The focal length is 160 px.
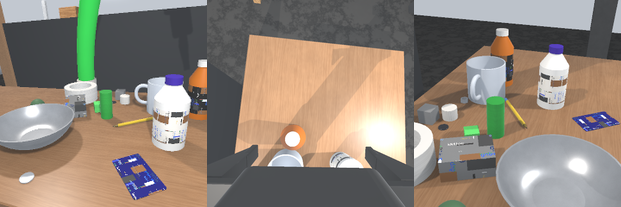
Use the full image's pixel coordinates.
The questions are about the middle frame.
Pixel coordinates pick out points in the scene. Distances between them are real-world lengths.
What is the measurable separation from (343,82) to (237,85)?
925mm

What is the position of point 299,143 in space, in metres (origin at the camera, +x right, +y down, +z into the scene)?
(-0.025, 0.088, 0.340)

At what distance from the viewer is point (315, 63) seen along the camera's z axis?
1.605 feet

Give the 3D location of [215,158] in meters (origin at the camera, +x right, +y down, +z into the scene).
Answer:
(-0.553, 0.318, 0.913)

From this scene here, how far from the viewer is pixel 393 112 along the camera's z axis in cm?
49.0

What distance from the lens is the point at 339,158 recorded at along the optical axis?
1.310 feet

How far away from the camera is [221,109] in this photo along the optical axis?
0.94 metres

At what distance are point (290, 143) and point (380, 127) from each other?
0.31 metres

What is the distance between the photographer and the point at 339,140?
464 millimetres

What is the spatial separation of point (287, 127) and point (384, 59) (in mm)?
392

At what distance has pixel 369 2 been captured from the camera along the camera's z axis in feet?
4.81

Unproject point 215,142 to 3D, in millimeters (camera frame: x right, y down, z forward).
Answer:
(-546, 226, 905)

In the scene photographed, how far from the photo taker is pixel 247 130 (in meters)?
0.45

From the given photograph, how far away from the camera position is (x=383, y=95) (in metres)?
0.49

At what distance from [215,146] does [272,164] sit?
647mm

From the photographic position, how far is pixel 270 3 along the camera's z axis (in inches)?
54.35

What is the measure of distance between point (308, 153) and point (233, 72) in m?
1.10
